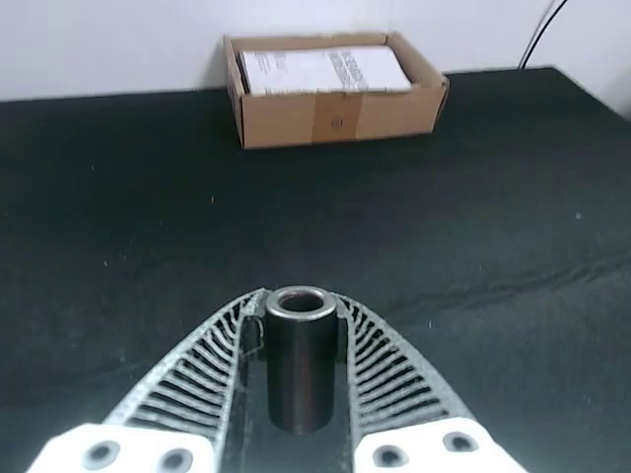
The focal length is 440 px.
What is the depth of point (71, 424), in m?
0.214
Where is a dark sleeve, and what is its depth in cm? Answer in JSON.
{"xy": [301, 360], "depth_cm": 11.6}
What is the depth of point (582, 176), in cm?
40.4
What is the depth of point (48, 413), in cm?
21.6
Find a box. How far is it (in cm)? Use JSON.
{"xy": [330, 117], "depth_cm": 38.0}
